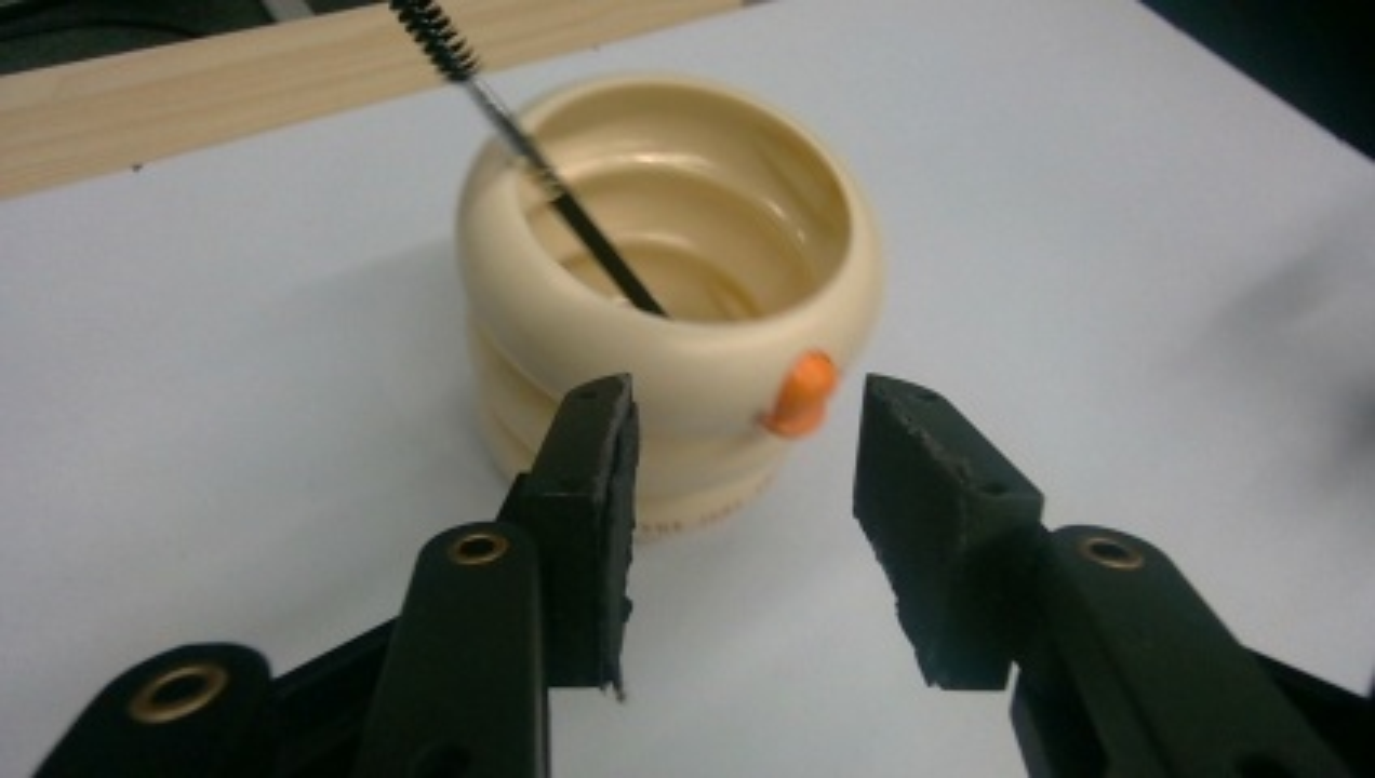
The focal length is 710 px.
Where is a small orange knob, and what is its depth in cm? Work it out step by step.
Location: (802, 390)
Opposite edges: (784, 435), (827, 355)
Span in the image = sqrt((827 - 784)**2 + (435 - 355)**2) = 91 px
Actual span ~ 2.0 cm
Depth = focal length * actual span / span in the image = 710 * 2.0 / 91 = 15.6 cm
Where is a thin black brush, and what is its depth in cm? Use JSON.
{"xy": [536, 153], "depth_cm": 16.0}
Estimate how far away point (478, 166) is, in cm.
15.8
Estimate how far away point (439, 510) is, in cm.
21.0
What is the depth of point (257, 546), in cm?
19.5
